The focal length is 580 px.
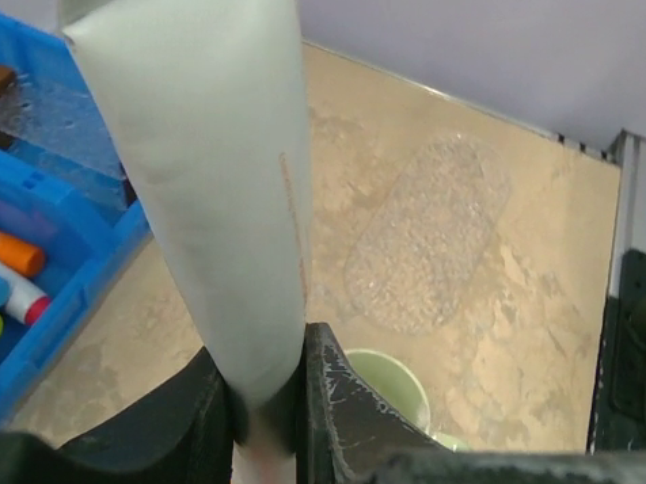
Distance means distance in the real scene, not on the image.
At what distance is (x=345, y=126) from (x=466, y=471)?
692 millimetres

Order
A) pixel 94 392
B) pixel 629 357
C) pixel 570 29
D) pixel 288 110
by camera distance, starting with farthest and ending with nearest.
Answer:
pixel 570 29, pixel 629 357, pixel 94 392, pixel 288 110

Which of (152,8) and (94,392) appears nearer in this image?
(152,8)

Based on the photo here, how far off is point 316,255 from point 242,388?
1.609 ft

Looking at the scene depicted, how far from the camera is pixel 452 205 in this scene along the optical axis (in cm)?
66.3

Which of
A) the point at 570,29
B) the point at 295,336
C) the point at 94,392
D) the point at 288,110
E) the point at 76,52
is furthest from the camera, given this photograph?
the point at 570,29

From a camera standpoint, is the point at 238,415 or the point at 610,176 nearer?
the point at 238,415

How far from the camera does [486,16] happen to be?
71.6 centimetres

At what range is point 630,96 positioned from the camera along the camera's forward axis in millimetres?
726

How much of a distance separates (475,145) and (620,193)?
0.606 ft

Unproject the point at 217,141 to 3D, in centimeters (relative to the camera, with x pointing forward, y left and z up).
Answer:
(7.4, 1.3, 1.3)

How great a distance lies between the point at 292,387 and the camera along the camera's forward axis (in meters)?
0.115

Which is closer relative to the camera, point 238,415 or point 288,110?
point 288,110

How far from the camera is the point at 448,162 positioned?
2.302 feet

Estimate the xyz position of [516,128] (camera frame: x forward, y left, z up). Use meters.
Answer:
(0.755, -0.249, 0.147)

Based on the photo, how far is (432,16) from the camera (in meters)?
0.743

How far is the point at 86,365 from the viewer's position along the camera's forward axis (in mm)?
496

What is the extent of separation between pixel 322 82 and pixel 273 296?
68.4cm

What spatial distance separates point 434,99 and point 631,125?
25.4 cm

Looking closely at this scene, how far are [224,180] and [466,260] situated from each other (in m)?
0.571

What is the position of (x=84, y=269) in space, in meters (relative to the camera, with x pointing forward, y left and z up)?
(0.485, 0.201, -0.023)

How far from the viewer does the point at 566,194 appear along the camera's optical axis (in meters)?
0.703

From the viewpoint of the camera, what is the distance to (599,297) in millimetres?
624
